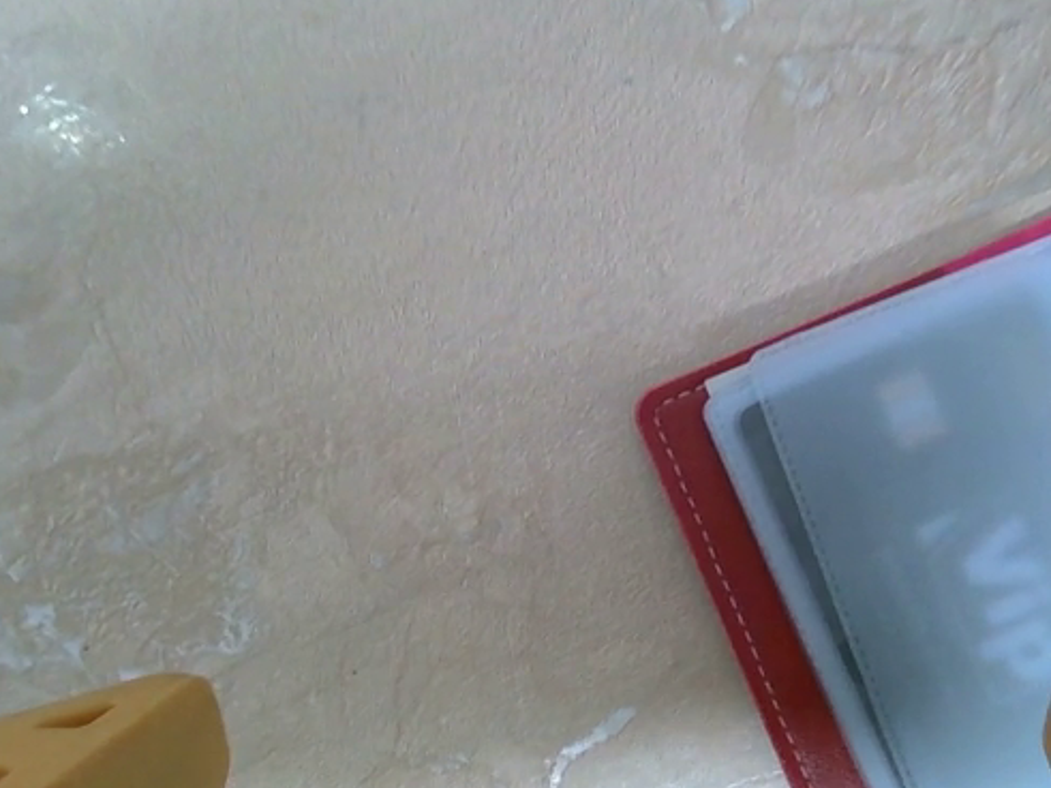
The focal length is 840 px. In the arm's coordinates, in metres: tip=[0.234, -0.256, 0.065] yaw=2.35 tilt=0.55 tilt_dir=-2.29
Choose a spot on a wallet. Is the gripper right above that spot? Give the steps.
Wallet: pixel (1034, 455)
Going straight down, the gripper lands at: (639, 620)
Error right in the picture ≈ 0.063 m
Error up in the picture ≈ 0.029 m
Picture right, in the arm's axes = (cos(yaw), sin(yaw)) = (cos(2.35), sin(2.35)) = (-0.703, 0.711)
Picture up, in the arm's axes = (-sin(yaw), cos(yaw)) = (-0.711, -0.703)
Move = error right × picture right + error up × picture up = 0.063 × (-0.703, 0.711) + 0.029 × (-0.711, -0.703) = (-0.065, 0.024) m
Goal = tip + move = (0.234, -0.256) + (-0.065, 0.024) = (0.169, -0.232) m
Distance to move = √((-0.065)² + 0.024²) = 0.069 m
Lined up (within 0.02 m)? 0.069 ≥ 0.02, so no
